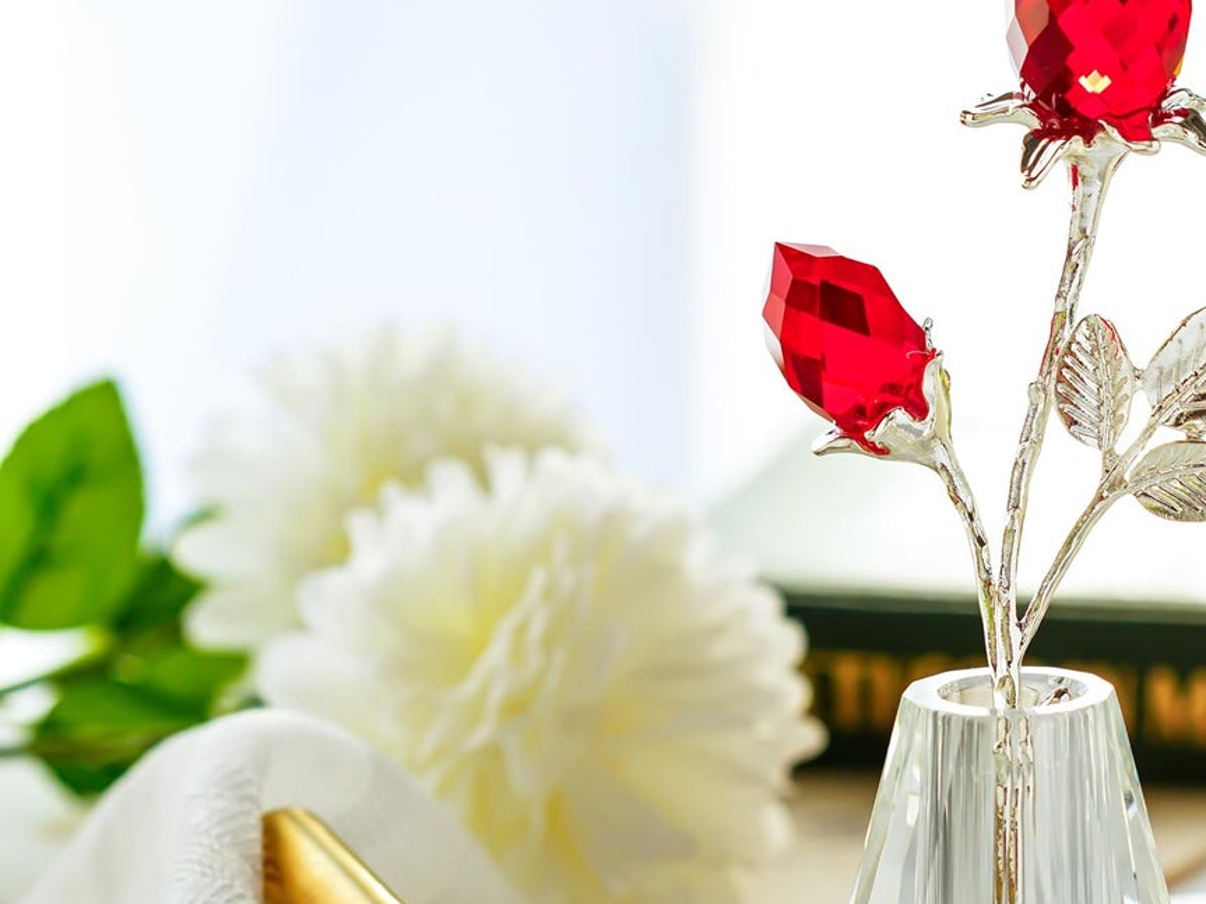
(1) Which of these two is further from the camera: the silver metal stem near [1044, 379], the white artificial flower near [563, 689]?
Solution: The white artificial flower.
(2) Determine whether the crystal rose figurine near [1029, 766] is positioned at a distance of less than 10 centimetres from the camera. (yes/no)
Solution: No.
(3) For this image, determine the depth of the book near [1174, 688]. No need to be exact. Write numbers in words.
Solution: Fifty-four centimetres.
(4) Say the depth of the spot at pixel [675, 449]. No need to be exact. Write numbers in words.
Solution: Fifty-nine centimetres.
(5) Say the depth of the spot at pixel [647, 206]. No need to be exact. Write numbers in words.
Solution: Fifty-eight centimetres.
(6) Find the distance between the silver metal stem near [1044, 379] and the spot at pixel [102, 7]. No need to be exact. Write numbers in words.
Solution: Twenty-eight centimetres.
